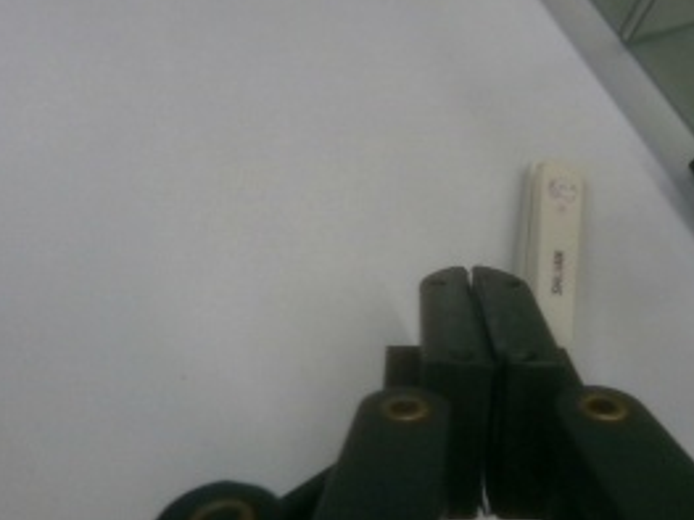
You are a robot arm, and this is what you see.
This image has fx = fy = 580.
The distance from the camera to the stick at x=552, y=228 is 13.6 cm.
Of the point at x=362, y=1 and the point at x=381, y=201, the more distant from the viewpoint is the point at x=362, y=1.
The depth of the point at x=238, y=191 is 14.3 cm.
The estimated depth of the point at x=634, y=294 from the camera is 13.4 cm.
Measured from the camera, the point at x=273, y=365 is 12.6 cm away.
The image puts the point at x=25, y=349 at a depth of 12.7 cm.
The camera sees the point at x=35, y=304 at a depth of 13.1 cm.
